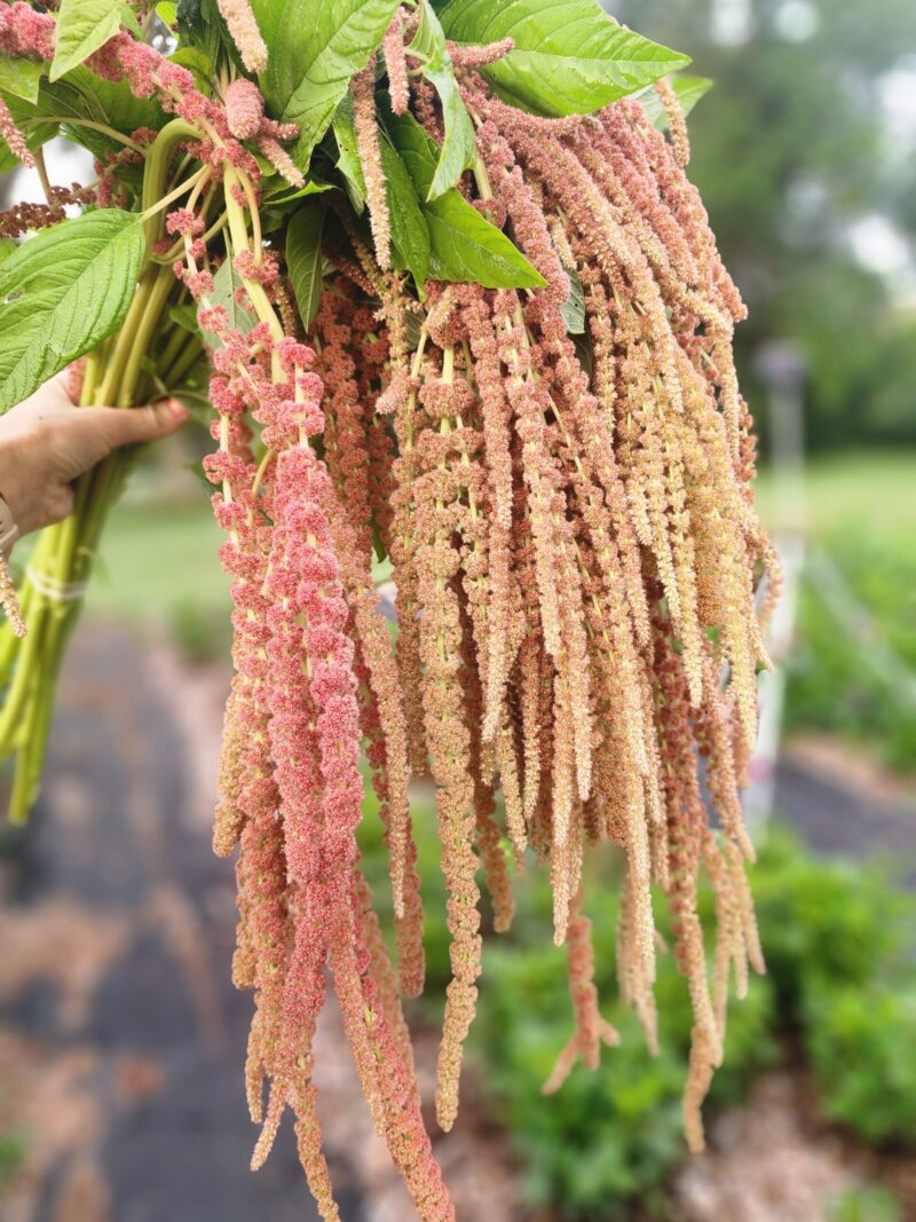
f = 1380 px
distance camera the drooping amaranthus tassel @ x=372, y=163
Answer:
The depth is 753 mm.
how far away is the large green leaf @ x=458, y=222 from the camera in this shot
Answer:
Looks like 765 mm.
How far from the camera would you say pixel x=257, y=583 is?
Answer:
Its depth is about 761 mm.
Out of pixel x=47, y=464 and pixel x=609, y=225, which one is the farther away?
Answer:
Pixel x=47, y=464 sits farther back.
